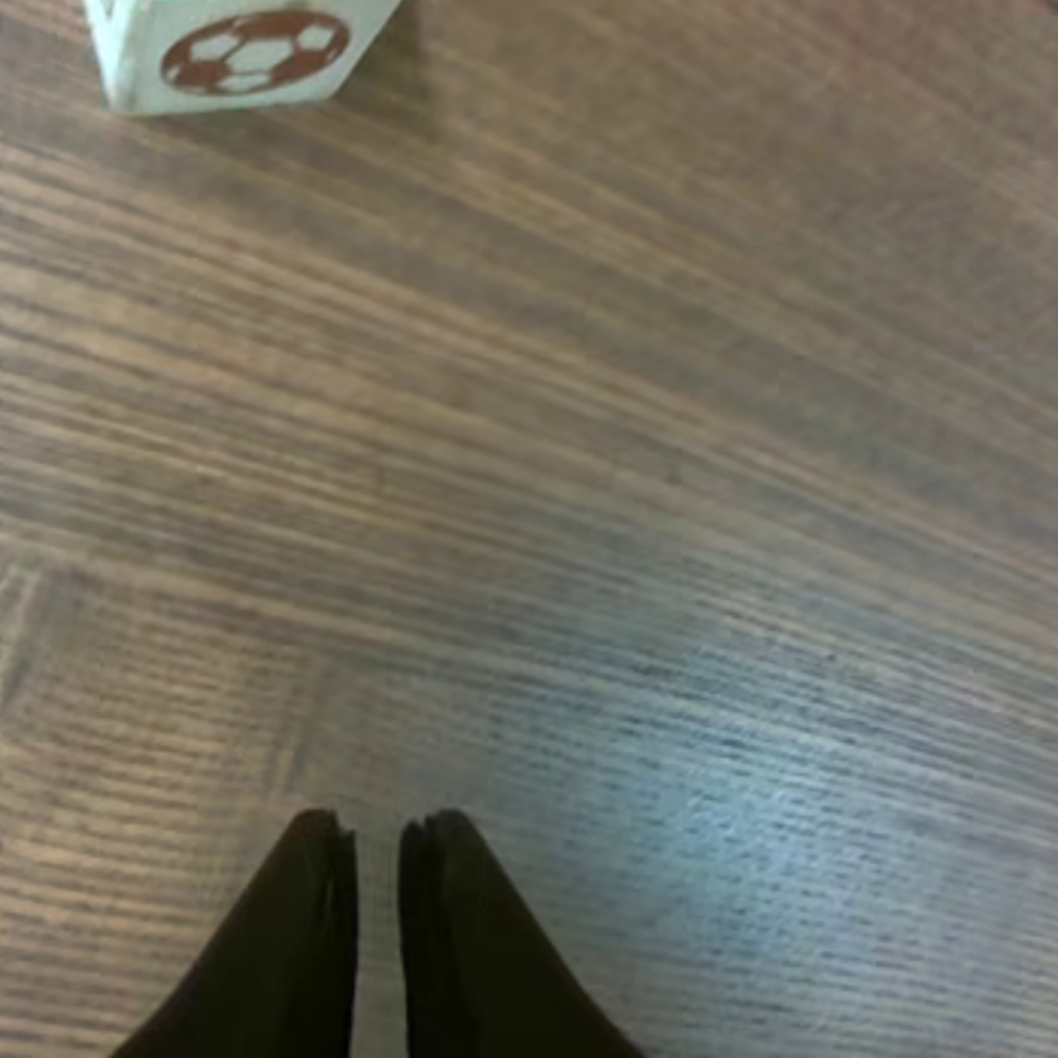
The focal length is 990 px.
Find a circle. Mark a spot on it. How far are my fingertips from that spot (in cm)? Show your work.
Where the fingertips would meet: at (382, 862), depth ≈ 9.5 cm
Circle: at (259, 53), depth ≈ 11.0 cm
Forward = object depth − fingertip depth = 11.0 − 9.5 = 1.5 cm
Right of the fingertips ≈ -1.4 cm
Down from the fingertips ≈ -8.5 cm
Distance = √(forward² + right² + down²) = √(1.5² + (-1.4)² + (-8.5)²) = 8.7 cm
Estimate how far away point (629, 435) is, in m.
0.143
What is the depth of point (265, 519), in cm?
12.5
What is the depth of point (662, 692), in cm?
14.5
